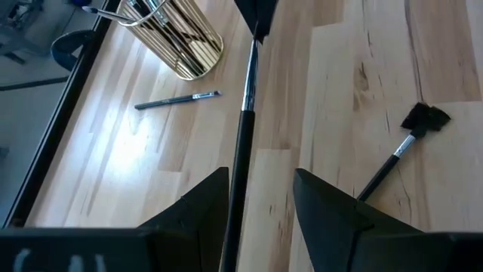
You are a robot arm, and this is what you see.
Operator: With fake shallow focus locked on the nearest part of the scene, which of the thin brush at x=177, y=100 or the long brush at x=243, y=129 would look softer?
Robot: the thin brush
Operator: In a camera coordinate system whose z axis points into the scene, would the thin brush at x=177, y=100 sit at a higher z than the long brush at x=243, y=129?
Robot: yes
